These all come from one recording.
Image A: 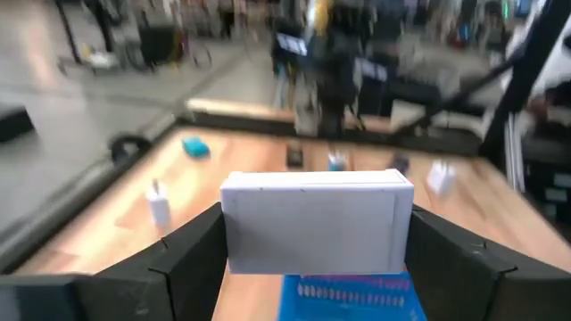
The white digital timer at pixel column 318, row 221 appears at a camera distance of 93 millimeters.
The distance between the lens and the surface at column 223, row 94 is 3202 millimeters.
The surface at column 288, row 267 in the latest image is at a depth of 100 millimeters.
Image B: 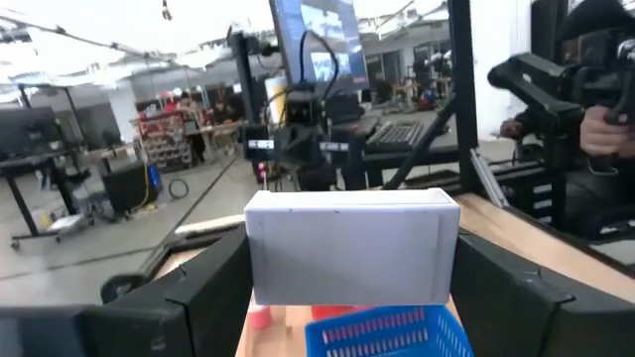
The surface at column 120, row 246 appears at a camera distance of 2970 millimeters.
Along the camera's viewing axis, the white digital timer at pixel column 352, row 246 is 93 millimeters out.
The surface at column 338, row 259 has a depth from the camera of 95 millimeters.
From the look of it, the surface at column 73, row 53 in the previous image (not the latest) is 3507 millimeters from the camera.
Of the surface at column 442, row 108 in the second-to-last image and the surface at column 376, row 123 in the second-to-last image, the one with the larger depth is the surface at column 376, row 123 in the second-to-last image.
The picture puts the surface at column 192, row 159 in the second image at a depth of 4888 millimeters.
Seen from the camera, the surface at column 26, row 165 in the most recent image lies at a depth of 3029 millimeters.
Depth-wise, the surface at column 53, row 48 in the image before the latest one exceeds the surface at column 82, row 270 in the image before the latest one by 3733 millimeters.
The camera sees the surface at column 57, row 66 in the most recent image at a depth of 4134 millimeters.
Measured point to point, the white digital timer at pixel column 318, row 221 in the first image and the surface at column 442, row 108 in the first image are 640 millimeters apart.
